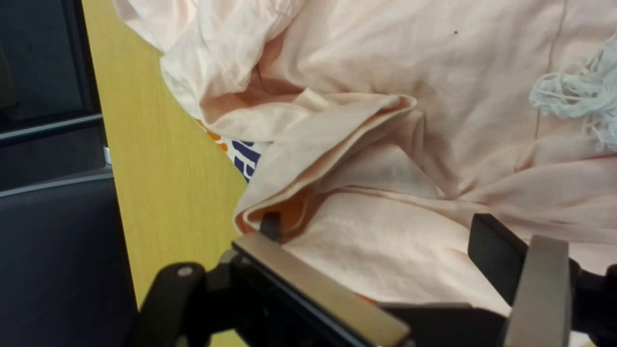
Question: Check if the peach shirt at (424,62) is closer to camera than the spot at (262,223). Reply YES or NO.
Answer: NO

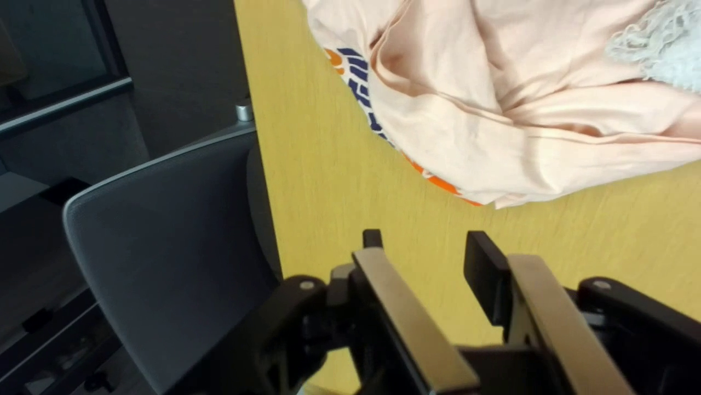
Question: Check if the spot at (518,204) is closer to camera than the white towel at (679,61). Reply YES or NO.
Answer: NO

